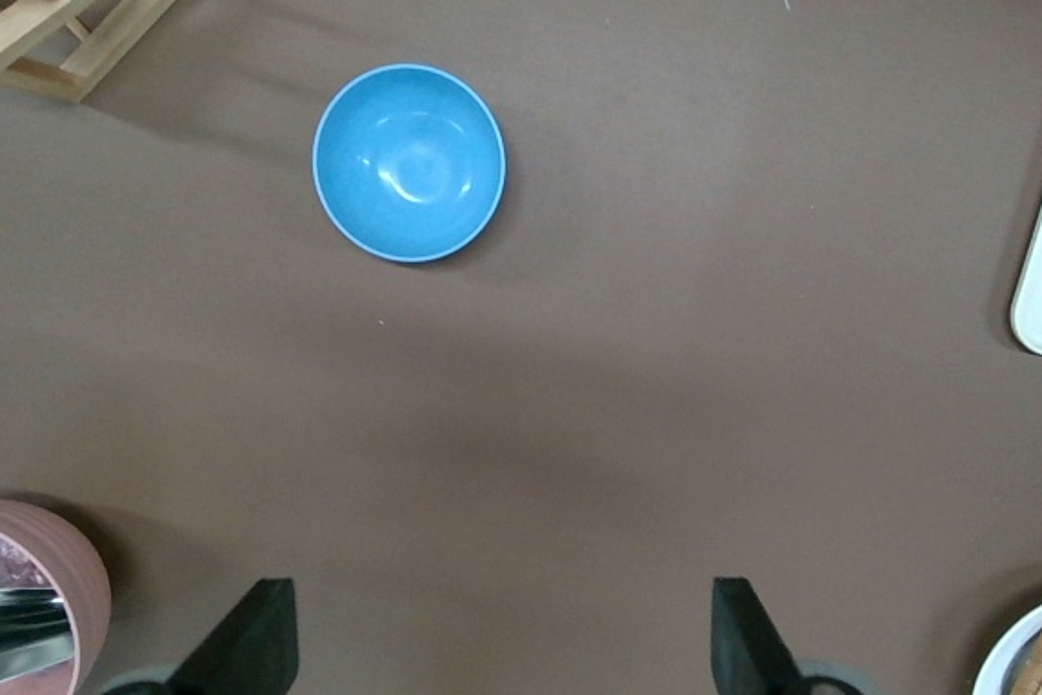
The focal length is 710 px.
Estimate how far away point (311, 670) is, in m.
0.60
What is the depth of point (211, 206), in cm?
54.5
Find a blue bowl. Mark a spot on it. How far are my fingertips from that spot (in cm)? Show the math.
Where the fingertips would meet: pixel (506, 593), depth ≈ 16.4 cm
Blue bowl: pixel (410, 150), depth ≈ 52.0 cm
Ahead = object depth − fingertip depth = 52.0 − 16.4 = 35.6 cm
Right of the fingertips ≈ -9.4 cm
Down from the fingertips ≈ -19.3 cm
Total distance = √(ahead² + right² + down²) = √(35.6² + (-9.4)² + (-19.3)²) = 41.6 cm
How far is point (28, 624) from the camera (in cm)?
55.1
